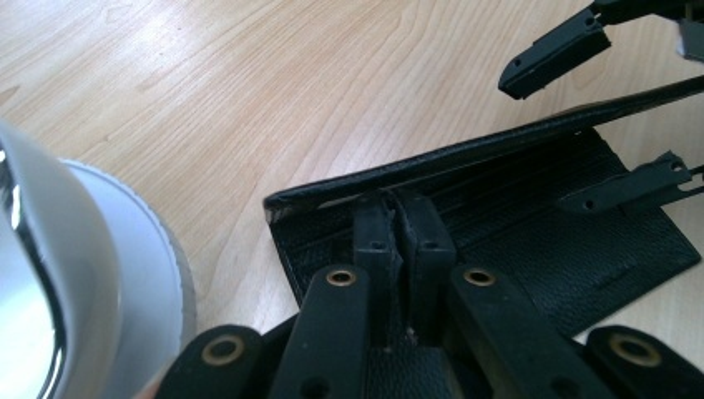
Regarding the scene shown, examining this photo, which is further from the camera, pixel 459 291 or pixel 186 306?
pixel 186 306

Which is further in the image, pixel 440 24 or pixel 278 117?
pixel 440 24

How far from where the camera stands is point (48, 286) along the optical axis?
80 mm

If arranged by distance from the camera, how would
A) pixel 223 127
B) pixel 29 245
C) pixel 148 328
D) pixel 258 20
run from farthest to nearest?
pixel 258 20 → pixel 223 127 → pixel 148 328 → pixel 29 245

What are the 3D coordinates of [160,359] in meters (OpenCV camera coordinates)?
(-0.072, 0.060, 0.134)

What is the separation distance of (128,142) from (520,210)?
0.673ft

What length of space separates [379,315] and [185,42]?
8.58 inches

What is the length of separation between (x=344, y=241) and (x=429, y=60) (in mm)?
142

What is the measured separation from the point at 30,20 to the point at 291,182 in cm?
19.4

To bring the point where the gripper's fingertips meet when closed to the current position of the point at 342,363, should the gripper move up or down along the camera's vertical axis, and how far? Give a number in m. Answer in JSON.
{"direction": "down", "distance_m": 0.016}

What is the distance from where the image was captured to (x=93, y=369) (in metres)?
0.09

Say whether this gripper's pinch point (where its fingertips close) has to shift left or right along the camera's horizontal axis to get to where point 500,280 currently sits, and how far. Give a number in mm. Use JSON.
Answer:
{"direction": "right", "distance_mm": 20}

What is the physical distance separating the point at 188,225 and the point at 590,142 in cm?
22.0

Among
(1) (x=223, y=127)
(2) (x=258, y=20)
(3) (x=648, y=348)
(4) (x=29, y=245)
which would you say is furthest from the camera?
(2) (x=258, y=20)

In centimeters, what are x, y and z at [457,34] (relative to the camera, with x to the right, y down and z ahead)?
(7.3, -11.5, 24.9)

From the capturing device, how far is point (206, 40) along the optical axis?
8.82 inches

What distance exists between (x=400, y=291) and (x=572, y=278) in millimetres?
129

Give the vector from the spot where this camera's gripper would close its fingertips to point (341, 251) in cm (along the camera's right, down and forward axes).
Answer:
(-1.5, 1.6, 4.8)

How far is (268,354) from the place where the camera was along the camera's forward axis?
6.1 cm

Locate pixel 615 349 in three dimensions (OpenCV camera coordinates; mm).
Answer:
(41, 23, 56)

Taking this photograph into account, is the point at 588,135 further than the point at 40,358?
Yes

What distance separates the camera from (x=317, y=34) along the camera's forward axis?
0.24 metres

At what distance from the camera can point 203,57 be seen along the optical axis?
0.22 meters

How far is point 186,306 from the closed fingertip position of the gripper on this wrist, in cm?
9.1

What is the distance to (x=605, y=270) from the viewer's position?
0.17 metres

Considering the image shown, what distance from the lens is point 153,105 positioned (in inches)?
7.84

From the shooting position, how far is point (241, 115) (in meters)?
0.20
